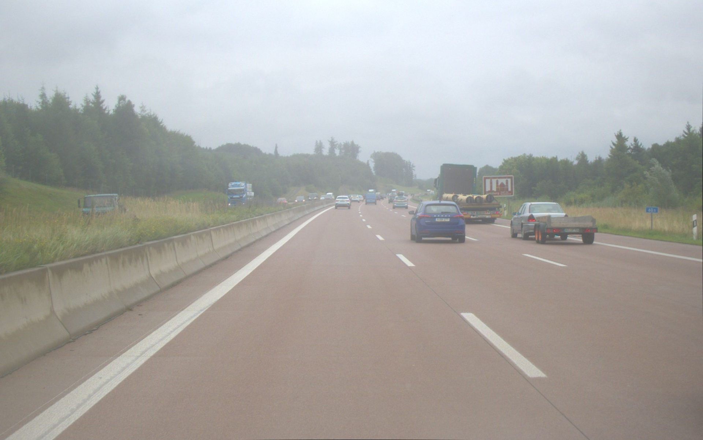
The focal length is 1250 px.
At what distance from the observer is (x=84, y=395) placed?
388 inches

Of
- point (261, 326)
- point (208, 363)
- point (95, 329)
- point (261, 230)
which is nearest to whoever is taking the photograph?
point (208, 363)

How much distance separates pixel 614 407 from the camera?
31.0ft

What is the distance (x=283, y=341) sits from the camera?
13.6 metres

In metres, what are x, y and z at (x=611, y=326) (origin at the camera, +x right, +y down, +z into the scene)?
(3.20, 1.34, 15.29)

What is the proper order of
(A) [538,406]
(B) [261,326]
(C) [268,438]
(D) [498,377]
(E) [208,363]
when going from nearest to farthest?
(C) [268,438] → (A) [538,406] → (D) [498,377] → (E) [208,363] → (B) [261,326]

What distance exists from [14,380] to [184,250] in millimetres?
12884

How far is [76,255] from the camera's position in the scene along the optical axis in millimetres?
14919

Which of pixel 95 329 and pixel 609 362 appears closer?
pixel 609 362

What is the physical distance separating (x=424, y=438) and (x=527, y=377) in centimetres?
299

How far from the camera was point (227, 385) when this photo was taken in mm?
10344

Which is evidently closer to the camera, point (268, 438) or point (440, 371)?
point (268, 438)

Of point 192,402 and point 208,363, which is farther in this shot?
point 208,363

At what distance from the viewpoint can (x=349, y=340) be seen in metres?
13.7

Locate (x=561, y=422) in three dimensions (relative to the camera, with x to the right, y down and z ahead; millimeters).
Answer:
(1492, 1443, 8801)

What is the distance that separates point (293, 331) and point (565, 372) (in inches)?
169

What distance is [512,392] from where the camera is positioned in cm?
1018

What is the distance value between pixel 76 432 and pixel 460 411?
2.76 metres

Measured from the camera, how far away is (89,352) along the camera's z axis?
12615 mm

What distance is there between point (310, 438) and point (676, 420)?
8.65ft

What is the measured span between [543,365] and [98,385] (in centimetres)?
408

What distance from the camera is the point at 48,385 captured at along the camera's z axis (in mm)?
10404

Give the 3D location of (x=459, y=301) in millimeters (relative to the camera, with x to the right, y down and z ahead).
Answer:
(1660, 1285, 18936)
